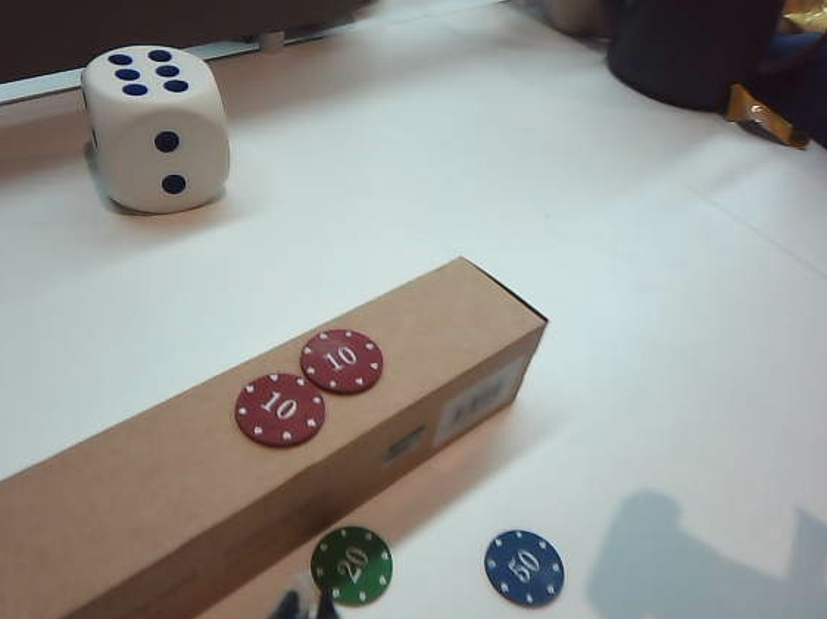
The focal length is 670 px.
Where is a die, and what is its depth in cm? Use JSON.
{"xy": [155, 127], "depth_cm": 41.9}
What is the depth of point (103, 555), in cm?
24.0
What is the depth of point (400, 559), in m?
0.323
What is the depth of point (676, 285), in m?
0.483
